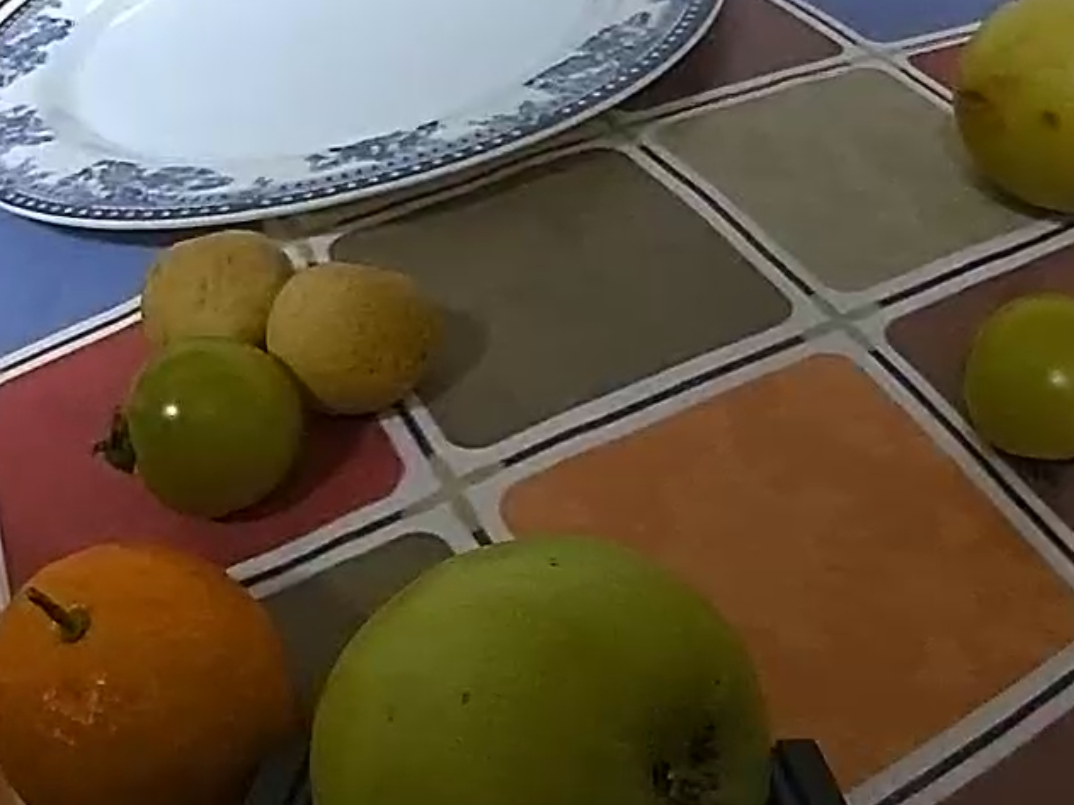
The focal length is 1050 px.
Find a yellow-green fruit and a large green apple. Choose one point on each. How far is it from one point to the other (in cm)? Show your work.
Yellow-green fruit: pixel (1061, 91), depth ~ 17.3 cm
Large green apple: pixel (542, 742), depth ~ 8.9 cm
Gap across the image ~ 13.9 cm
Depth gap = 17.3 - 8.9 = 8.4 cm
Distance = sqrt(gap across the image**2 + depth gap**2) = sqrt(13.9**2 + 8.4**2) = 16.2 cm
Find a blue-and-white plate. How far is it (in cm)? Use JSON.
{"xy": [353, 29], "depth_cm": 26.6}
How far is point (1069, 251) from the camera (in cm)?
19.5
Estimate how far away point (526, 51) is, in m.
0.242
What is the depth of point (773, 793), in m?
0.102
